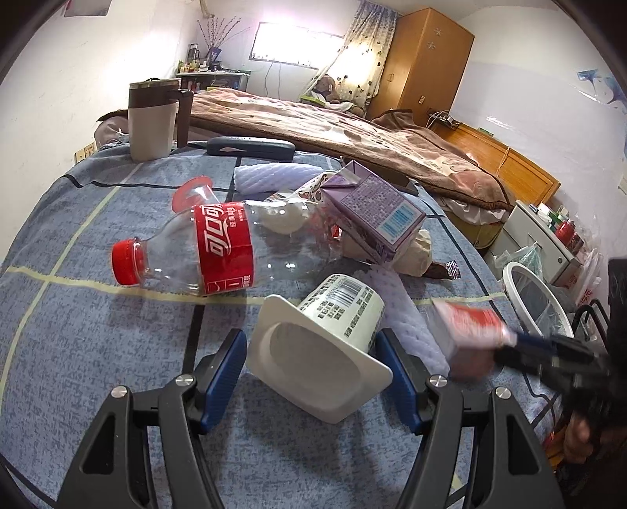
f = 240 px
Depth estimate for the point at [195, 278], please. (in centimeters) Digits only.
13.1
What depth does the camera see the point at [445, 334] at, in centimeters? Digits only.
13.5
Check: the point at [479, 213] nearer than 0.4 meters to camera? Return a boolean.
false
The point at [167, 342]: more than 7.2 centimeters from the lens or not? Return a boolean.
true
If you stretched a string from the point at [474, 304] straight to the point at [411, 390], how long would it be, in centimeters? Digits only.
21.8
